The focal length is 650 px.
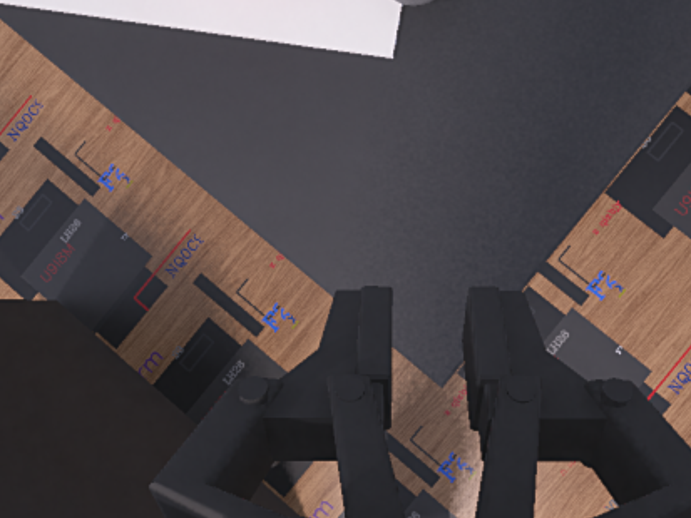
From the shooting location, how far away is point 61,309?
1.08 meters

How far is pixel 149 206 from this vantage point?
3.565 ft

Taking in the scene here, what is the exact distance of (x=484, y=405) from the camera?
10.5 cm

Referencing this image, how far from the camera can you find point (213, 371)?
104.7 cm

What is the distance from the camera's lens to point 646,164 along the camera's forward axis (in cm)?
95.7

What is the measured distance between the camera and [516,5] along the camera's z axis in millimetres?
336

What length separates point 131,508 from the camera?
0.74 m

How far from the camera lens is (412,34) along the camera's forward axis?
345 mm

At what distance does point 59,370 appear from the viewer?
90.6 centimetres
